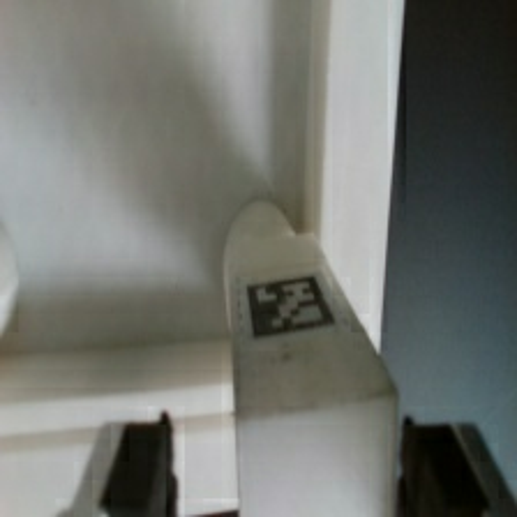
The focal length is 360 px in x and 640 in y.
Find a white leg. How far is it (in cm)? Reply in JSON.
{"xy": [289, 347], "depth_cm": 8.0}
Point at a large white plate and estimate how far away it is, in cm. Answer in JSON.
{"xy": [139, 208], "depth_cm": 14.8}
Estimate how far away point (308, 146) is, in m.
0.15
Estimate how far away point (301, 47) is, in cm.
14.9
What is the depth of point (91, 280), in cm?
14.9
